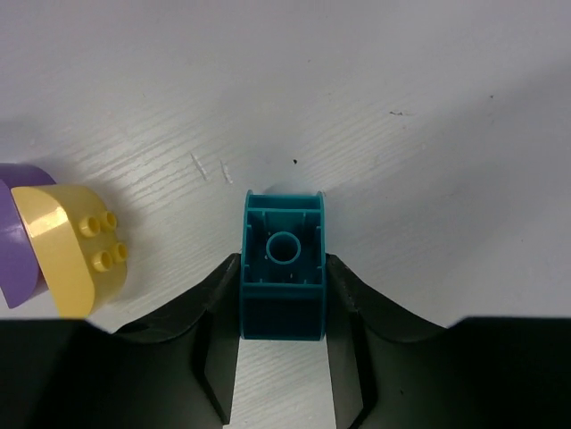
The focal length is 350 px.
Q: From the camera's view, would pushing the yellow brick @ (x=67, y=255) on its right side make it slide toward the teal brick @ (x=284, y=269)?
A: no
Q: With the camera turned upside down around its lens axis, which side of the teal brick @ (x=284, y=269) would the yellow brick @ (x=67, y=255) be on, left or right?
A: right
